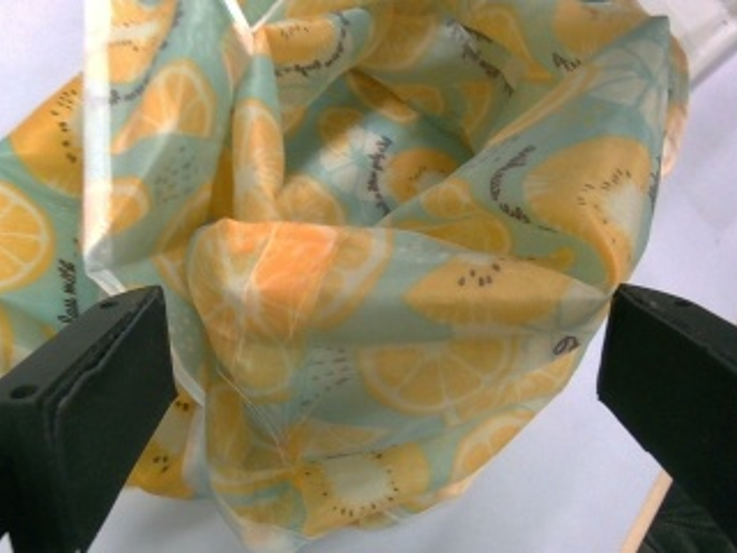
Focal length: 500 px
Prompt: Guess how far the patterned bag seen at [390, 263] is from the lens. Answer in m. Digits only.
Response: 0.098

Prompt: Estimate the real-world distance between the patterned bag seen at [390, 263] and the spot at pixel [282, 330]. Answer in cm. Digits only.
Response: 2.5

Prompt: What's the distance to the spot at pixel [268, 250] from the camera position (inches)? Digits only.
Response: 3.9

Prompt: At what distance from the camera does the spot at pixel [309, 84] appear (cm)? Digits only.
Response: 17.3

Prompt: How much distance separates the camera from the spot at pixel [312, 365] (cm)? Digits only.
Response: 10.2

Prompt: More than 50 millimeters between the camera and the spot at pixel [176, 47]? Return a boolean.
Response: true

